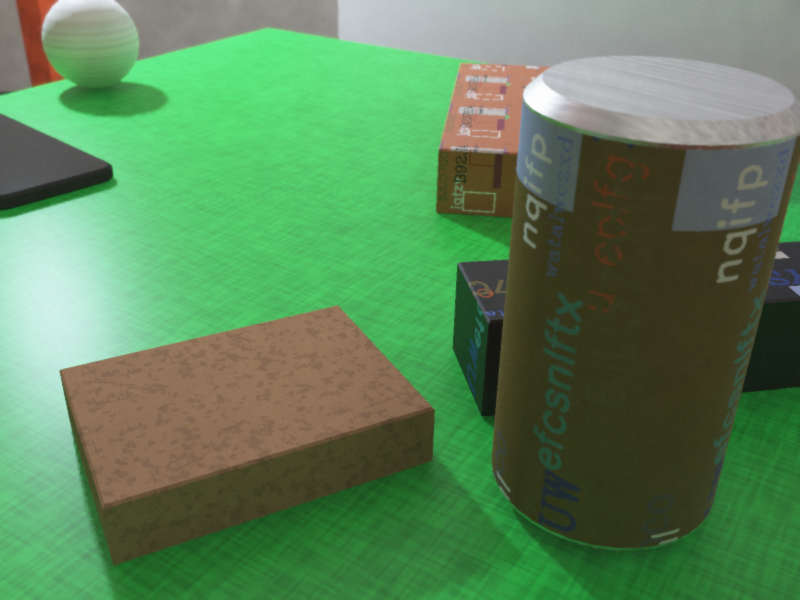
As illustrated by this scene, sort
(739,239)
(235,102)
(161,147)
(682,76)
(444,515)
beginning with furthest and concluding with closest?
(235,102) > (161,147) > (444,515) > (682,76) > (739,239)

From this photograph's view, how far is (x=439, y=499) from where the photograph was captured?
256mm

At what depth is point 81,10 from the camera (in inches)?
23.59

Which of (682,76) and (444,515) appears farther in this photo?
(444,515)

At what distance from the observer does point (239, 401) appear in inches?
10.28

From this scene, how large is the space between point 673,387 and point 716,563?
0.06 metres

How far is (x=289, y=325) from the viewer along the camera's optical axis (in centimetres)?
30.1

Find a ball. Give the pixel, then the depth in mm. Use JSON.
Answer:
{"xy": [90, 42], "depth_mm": 600}

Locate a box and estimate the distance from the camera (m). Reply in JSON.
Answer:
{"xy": [239, 427], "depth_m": 0.250}

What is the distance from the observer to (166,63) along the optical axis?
712mm

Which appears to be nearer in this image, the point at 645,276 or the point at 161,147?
the point at 645,276

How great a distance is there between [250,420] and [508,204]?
0.23m

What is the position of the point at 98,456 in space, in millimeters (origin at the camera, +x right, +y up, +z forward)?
(-83, -43, 237)

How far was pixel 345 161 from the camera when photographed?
0.51 meters

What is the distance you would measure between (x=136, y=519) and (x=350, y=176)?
0.970ft

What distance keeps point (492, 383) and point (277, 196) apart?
8.57 inches

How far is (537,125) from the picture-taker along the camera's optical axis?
199mm

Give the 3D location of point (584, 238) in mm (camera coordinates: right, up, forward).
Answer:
(42, 14, 196)

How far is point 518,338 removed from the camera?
22.6cm
